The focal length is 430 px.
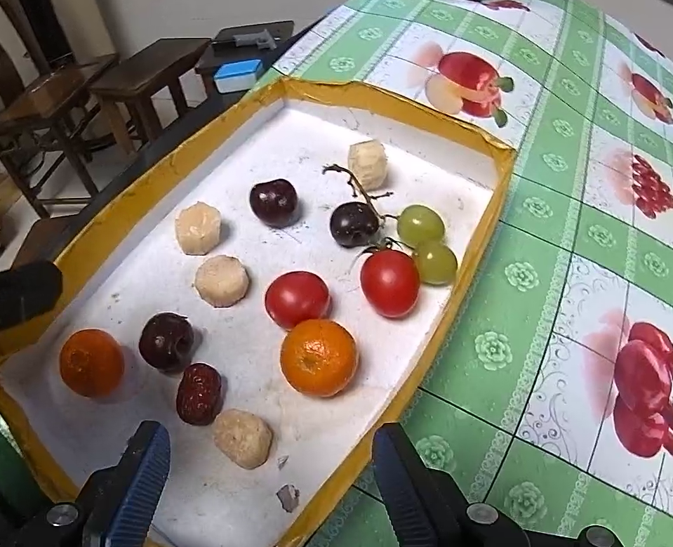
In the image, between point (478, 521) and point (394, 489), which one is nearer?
point (478, 521)

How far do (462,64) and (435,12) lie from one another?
88mm

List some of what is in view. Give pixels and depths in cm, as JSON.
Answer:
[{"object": "green fruit-print tablecloth", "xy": [608, 229], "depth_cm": 27.3}, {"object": "red date", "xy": [199, 394], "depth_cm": 18.8}]

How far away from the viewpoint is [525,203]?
29.0cm

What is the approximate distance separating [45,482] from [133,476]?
10.9 centimetres

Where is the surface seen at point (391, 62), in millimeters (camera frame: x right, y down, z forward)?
(54, -189, 354)

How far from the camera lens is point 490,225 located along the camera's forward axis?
220mm

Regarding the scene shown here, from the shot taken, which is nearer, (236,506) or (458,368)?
(236,506)

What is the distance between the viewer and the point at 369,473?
0.595ft

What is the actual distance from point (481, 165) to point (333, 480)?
0.722 feet

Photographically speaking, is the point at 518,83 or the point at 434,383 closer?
the point at 434,383

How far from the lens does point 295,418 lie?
0.20 meters

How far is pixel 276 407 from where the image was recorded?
20.0 centimetres

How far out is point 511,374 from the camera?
0.692 feet

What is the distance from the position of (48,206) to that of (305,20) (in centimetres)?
123.8

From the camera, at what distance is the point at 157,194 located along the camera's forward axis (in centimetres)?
25.7

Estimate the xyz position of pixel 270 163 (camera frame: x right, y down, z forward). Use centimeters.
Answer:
(-4.5, -7.8, 29.9)

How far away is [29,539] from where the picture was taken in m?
0.05
